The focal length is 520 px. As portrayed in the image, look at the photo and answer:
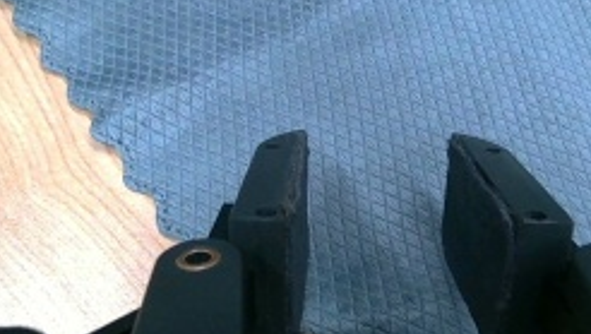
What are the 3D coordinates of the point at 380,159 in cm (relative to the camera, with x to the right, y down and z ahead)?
(1.9, -0.2, 11.7)

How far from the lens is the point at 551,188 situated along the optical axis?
0.112 metres

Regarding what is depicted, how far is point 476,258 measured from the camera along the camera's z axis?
0.078 m

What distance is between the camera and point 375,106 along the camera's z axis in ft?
0.401

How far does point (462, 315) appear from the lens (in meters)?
0.102

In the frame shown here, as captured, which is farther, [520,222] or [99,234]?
[99,234]

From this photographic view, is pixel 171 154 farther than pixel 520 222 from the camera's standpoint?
Yes

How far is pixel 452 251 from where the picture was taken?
0.098 meters

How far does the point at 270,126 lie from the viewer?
0.399 feet

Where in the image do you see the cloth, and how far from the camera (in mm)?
(498,27), 129 mm

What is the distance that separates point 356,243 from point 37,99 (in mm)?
83

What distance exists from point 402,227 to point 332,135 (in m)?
0.026

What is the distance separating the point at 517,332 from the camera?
0.071 m

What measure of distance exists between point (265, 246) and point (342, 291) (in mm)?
39

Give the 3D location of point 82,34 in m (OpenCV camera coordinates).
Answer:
(-0.053, -0.033, 0.136)

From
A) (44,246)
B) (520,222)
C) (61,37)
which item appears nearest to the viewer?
(520,222)

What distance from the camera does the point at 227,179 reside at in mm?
117
